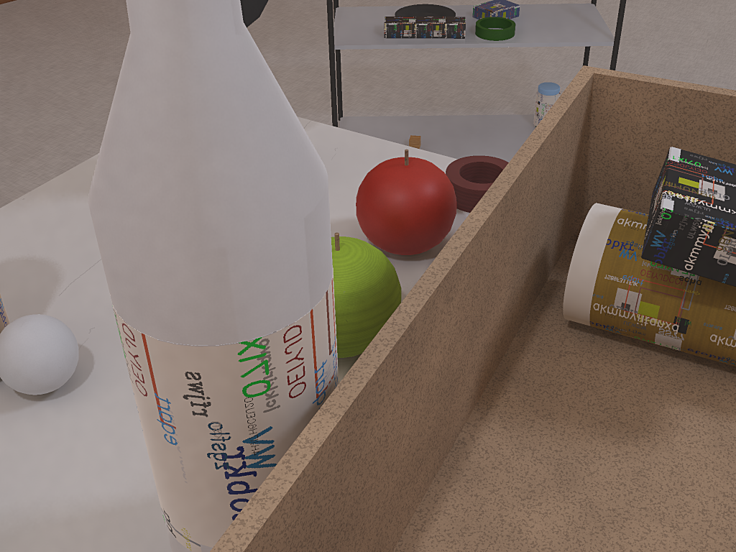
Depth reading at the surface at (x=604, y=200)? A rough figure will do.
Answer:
0.55 m.
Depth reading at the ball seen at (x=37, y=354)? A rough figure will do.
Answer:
0.44 m.
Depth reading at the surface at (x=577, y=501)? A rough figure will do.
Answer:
0.40 m.
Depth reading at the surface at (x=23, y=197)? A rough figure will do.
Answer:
0.64 m.
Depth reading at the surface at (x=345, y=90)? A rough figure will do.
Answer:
2.57 m.
